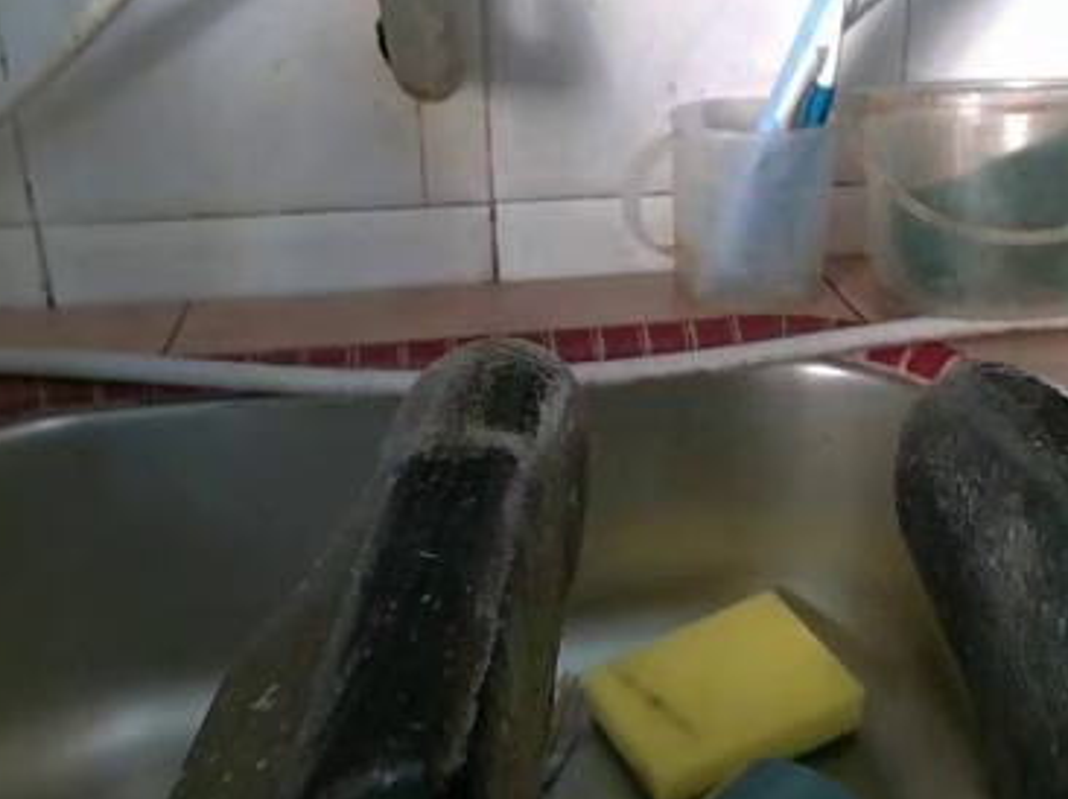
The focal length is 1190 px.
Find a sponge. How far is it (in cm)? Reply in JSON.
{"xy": [742, 686], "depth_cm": 45.9}
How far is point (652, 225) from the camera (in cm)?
52.7
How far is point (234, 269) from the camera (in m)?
0.497
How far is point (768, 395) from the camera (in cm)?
46.8
